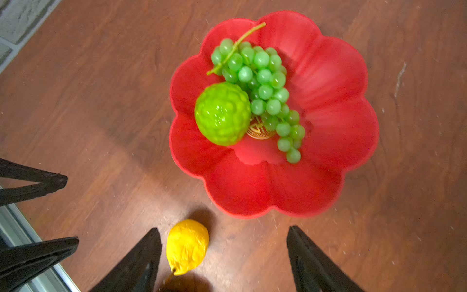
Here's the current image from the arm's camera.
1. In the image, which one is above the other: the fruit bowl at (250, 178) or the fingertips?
In the image, the fruit bowl at (250, 178) is above the fingertips.
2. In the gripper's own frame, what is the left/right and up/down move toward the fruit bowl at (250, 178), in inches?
The sideways and vertical offset from the gripper's axis to the fruit bowl at (250, 178) is 1.5 inches to the right and 2.4 inches down.
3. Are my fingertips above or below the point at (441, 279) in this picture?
The fingertips appear above the point at (441, 279) in the picture.
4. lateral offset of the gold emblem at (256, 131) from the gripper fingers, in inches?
2.1 inches to the right to line up with the gold emblem at (256, 131).
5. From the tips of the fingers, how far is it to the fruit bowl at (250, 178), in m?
0.142 metres away.
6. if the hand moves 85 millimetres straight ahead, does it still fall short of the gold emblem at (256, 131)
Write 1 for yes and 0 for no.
1
